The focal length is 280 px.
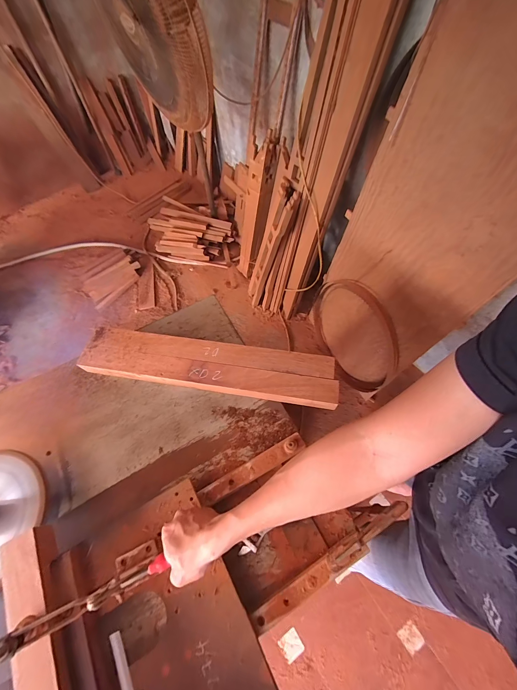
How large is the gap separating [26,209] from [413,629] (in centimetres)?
331.1

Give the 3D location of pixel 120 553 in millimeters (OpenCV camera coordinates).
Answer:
(-239, 360, 481)

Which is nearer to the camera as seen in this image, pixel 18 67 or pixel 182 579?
pixel 182 579

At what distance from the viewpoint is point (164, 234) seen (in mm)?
1860

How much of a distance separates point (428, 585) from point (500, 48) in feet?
3.564

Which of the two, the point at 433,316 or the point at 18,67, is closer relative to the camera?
the point at 433,316

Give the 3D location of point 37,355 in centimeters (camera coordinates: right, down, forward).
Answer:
(-127.5, 6.0, 160.3)

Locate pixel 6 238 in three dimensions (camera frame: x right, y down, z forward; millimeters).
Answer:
(-1867, -786, 2056)

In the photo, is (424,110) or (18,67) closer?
(424,110)

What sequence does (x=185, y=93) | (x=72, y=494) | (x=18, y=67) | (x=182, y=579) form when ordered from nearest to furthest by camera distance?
(x=182, y=579) → (x=72, y=494) → (x=185, y=93) → (x=18, y=67)

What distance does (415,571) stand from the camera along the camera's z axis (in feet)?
1.747

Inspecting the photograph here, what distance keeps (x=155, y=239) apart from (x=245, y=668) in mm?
2036

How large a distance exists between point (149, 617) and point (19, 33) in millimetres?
2697

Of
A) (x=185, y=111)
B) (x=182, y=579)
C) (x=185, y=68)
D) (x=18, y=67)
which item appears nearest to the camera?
(x=182, y=579)

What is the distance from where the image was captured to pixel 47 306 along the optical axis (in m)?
1.787

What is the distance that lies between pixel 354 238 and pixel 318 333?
0.580 metres

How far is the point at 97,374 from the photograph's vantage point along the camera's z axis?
0.700 m

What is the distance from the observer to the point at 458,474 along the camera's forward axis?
320mm

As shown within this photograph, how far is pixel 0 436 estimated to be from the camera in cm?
63.2

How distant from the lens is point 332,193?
108.5cm

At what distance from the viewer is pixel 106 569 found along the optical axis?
1.545ft

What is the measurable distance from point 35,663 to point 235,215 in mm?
1934

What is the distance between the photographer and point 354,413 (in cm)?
141.1
